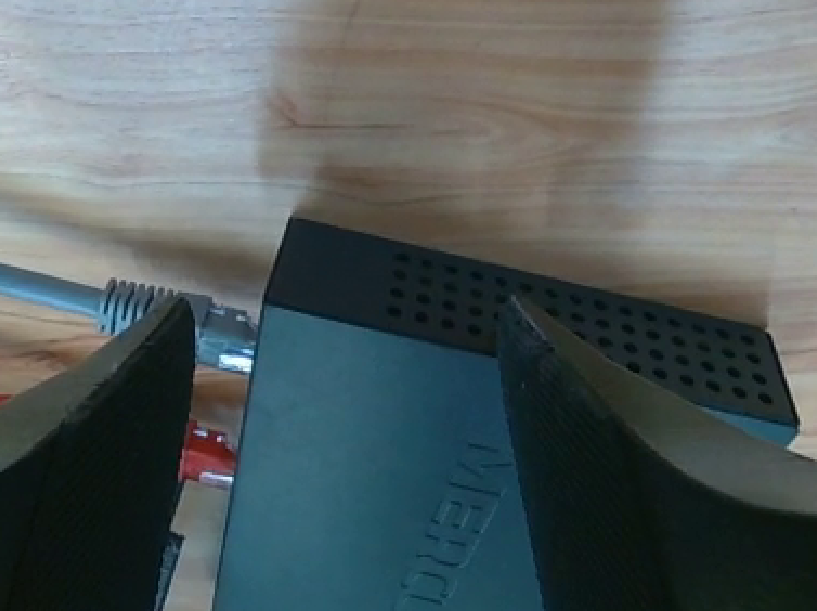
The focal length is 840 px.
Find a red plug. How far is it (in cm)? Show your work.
Location: (211, 458)
Edge pixels: (204, 484), (214, 430)
Size in the image = sqrt((214 - 204)^2 + (484 - 430)^2) = 55 px
Actual size ≈ 1.3 cm
Distance from the camera = focal length * actual size / size in the image = 840 * 1.3 / 55 = 19.9 cm
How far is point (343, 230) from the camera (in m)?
0.17
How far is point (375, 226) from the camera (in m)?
0.17
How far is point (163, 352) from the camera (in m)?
0.12
